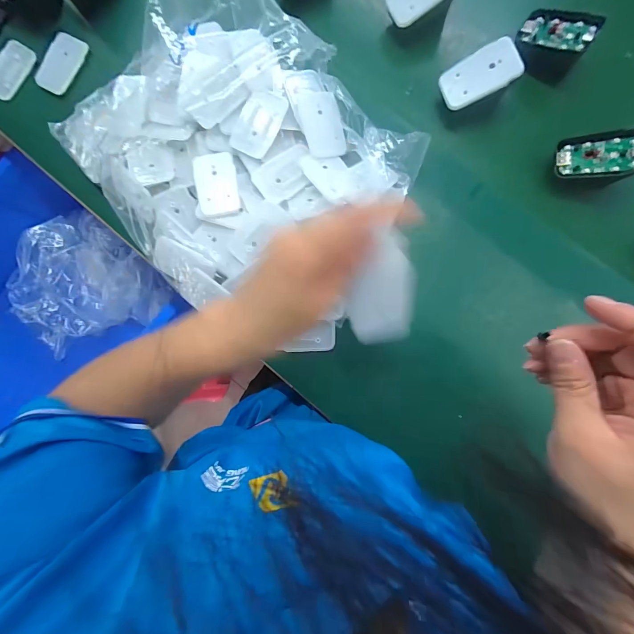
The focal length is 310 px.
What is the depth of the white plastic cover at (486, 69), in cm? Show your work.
Edge pixels: (441, 94), (519, 54)
True size: about 8.7 cm
Size in pixels = sqrt((519 - 441)^2 + (94 - 54)^2) = 88 px
Depth = focal length * true size / size in pixels = 310 * 8.7 / 88 = 30.6 cm
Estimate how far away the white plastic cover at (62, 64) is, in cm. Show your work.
Edge pixels: (75, 37), (47, 91)
True size: about 7.3 cm
Size in pixels = sqrt((75 - 47)^2 + (91 - 37)^2) = 61 px
Depth = focal length * true size / size in pixels = 310 * 7.3 / 61 = 37.1 cm
